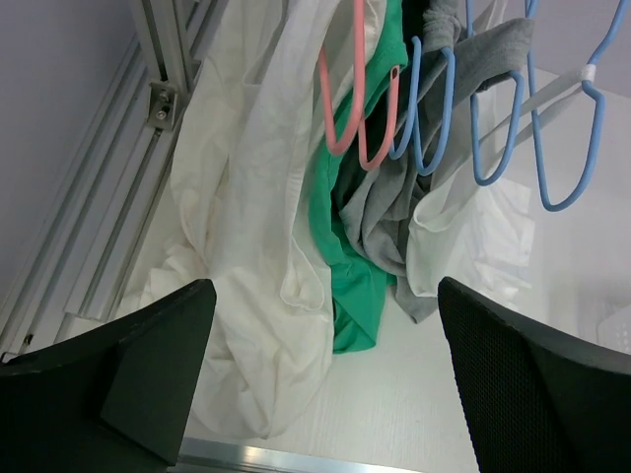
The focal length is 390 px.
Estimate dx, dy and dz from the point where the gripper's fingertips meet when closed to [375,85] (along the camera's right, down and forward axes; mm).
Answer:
(26, -93, 38)

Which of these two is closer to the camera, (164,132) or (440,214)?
(440,214)

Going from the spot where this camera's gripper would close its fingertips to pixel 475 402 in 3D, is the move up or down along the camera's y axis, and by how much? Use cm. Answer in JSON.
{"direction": "down", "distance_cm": 2.9}

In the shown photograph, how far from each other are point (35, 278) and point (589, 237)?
77.5cm

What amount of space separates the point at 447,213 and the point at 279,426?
0.905 feet

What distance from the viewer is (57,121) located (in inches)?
17.23

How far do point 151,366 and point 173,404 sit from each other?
0.021m

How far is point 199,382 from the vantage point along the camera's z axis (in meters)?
0.398

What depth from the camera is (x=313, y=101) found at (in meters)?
0.206

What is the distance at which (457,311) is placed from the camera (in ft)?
0.412

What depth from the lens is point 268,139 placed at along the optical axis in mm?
228

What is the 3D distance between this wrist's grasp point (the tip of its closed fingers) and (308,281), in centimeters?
22.6

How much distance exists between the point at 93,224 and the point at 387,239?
350 mm

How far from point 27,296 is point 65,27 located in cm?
29.5

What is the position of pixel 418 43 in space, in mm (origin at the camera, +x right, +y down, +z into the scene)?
(47, -93, 184)

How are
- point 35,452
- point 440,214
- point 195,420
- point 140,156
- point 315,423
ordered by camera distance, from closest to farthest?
1. point 35,452
2. point 440,214
3. point 195,420
4. point 315,423
5. point 140,156

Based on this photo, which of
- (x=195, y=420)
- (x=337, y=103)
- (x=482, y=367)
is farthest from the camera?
(x=195, y=420)

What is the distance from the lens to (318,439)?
428 mm

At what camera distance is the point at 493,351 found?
99 millimetres

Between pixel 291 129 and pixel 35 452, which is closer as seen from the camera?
pixel 35 452

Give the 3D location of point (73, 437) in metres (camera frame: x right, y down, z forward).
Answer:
(-0.045, 0.036, 0.069)

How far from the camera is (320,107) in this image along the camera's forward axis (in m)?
0.213

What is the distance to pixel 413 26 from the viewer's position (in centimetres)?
18.9

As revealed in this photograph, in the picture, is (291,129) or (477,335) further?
(291,129)

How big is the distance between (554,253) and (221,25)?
565 mm

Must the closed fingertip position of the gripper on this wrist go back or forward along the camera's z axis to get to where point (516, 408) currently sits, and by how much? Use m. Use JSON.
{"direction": "back", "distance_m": 0.062}

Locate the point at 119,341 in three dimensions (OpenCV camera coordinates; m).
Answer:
(-0.045, 0.023, 0.085)
